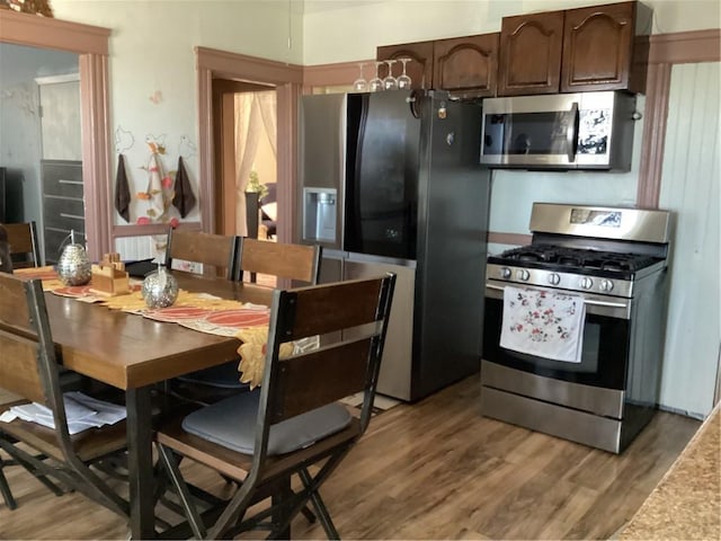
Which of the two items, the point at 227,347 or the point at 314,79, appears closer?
the point at 227,347

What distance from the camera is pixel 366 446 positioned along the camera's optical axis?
296 centimetres

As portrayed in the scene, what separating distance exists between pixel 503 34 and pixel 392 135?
2.69ft

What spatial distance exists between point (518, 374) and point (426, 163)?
119 centimetres

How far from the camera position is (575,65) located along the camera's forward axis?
320 cm

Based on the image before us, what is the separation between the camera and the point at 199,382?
2.31m

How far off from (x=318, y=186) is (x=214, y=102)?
6.99ft

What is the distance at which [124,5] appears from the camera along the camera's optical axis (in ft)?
12.1

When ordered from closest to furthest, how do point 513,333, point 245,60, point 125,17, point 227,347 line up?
1. point 227,347
2. point 513,333
3. point 125,17
4. point 245,60

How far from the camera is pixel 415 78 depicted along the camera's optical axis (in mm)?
3881

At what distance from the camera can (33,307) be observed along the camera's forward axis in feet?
5.10

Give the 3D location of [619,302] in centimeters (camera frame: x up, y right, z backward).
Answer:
(-15, 117, -285)

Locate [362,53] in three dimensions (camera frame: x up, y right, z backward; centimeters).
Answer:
(154, 1, -450)

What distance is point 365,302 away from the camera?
1.72 meters

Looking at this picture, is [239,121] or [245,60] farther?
[239,121]

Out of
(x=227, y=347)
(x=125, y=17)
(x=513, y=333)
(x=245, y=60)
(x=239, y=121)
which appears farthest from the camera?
(x=239, y=121)

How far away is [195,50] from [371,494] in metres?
3.01

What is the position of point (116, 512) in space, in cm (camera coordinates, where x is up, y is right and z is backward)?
(-68, -68, -177)

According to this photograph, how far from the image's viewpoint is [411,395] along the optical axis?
3.51m

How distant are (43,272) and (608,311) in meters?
2.47

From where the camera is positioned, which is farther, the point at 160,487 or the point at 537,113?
the point at 537,113

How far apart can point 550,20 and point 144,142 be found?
2451mm

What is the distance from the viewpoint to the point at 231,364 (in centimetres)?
237
